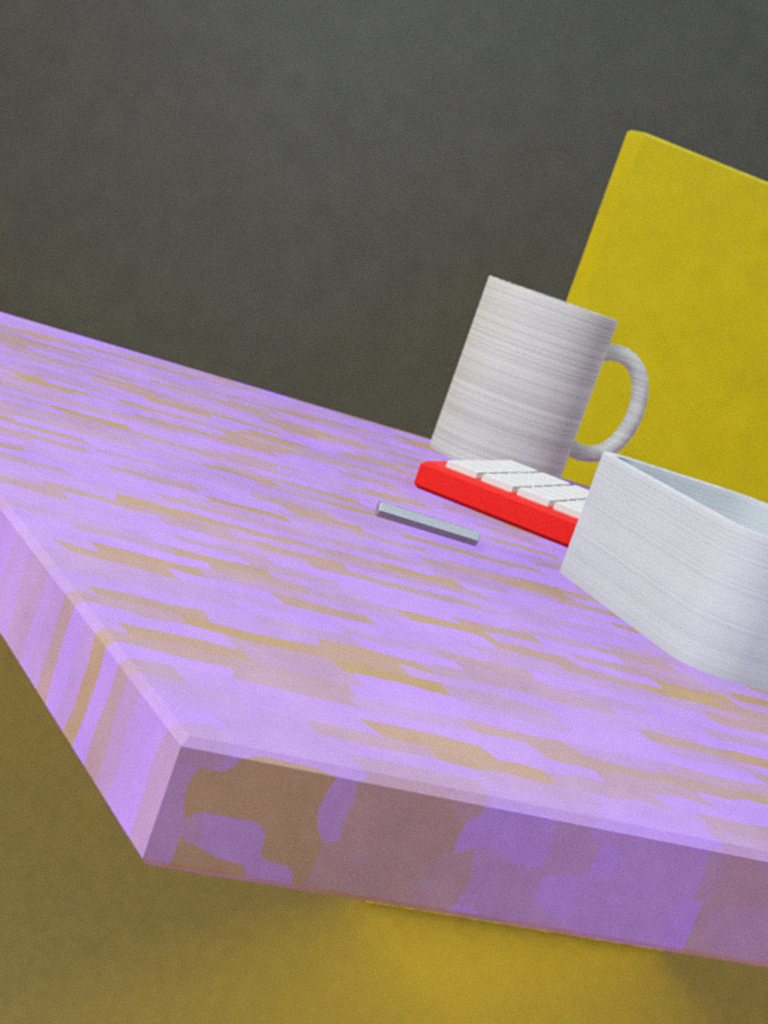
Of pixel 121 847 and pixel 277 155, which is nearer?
pixel 121 847

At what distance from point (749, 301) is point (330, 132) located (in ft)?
5.434

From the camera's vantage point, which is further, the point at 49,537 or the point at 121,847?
the point at 121,847

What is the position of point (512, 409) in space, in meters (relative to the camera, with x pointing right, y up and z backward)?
(0.073, 0.058, -1.080)

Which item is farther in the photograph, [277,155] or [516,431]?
[277,155]

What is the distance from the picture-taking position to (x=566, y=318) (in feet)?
3.518

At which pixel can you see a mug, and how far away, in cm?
(532, 382), 107.7 cm

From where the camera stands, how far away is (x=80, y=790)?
3065 mm

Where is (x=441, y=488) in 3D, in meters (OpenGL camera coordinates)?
(0.027, 0.011, -0.908)

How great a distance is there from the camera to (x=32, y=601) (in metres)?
0.512

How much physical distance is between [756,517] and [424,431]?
3645 mm

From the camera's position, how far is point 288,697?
457 millimetres

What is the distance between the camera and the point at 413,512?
786mm

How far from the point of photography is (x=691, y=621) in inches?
27.31

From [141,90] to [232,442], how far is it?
12.073ft

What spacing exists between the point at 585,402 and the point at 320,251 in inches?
132.57

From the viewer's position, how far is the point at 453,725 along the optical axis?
486 millimetres

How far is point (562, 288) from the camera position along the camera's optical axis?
4.415 m
